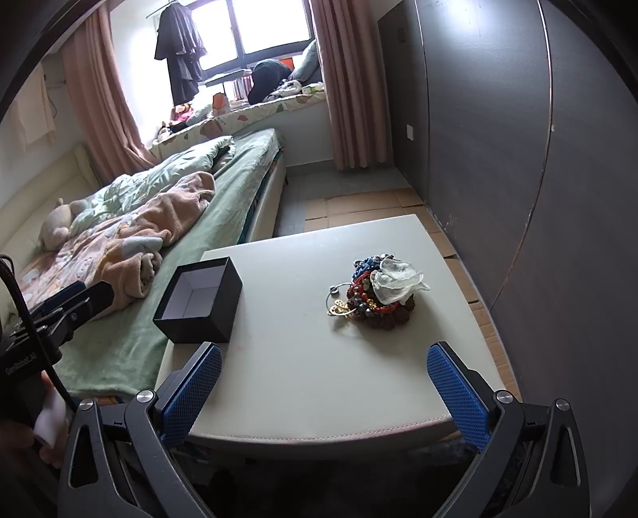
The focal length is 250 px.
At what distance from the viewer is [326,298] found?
33.3cm

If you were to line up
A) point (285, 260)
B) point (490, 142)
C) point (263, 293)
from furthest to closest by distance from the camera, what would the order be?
point (490, 142)
point (285, 260)
point (263, 293)

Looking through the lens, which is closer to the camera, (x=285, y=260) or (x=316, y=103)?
(x=285, y=260)

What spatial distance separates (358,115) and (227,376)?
5.314 feet

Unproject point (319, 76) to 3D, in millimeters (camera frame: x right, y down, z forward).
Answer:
(-23, -1449, 1365)

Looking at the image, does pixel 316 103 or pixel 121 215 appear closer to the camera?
pixel 121 215

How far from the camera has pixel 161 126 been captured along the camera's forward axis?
1.68 meters

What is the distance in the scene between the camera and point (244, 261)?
42.2cm

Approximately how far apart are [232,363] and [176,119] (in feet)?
8.86

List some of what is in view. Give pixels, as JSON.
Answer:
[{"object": "metal ring", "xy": [339, 297]}]

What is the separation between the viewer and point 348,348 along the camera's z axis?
0.894 feet

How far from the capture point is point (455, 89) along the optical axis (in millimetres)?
586

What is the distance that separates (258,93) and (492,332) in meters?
2.09

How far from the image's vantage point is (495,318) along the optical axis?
0.67m

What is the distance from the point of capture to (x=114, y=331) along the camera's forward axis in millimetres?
348

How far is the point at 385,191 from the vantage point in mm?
1410

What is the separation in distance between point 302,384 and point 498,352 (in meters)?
0.68

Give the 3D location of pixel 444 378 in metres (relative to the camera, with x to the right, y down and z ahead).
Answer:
(0.051, 0.043, 0.087)
